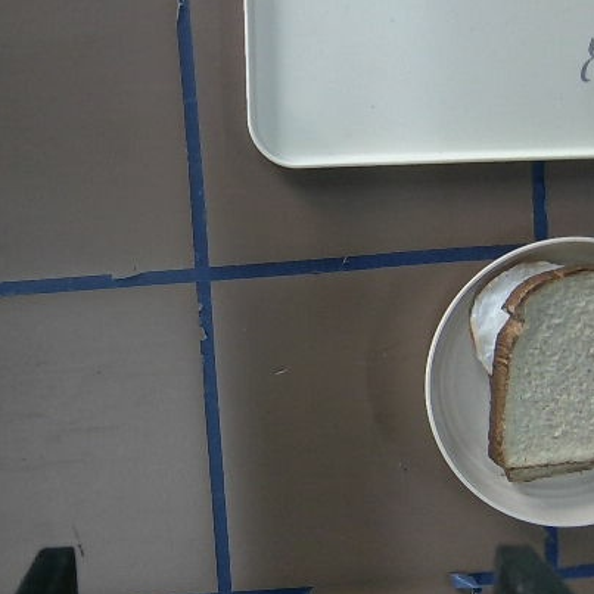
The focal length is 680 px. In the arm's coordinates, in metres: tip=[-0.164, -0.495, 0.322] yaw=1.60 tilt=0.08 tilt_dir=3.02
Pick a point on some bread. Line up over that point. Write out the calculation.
Bread: pixel (574, 347)
Going straight down, the gripper lands at: (242, 384)
Gap right in the image ≈ 0.214 m
Gap up in the image ≈ 0.026 m
Image right, in the arm's axes = (cos(yaw), sin(yaw)) = (cos(1.60), sin(1.60)) = (-0.029, 1.000)
Image up, in the arm's axes = (-sin(yaw), cos(yaw)) = (-1.000, -0.029)
Move = gap right × image right + gap up × image up = 0.214 × (-0.029, 1.000) + 0.026 × (-1.000, -0.029) = (-0.032, 0.213) m
New position = tip + move = (-0.164, -0.495) + (-0.032, 0.213) = (-0.196, -0.282) m
Length of the move = √((-0.032)² + 0.213²) = 0.215 m
Lined up to begin with (within 0.02 m)? 0.215 ≥ 0.02, so no
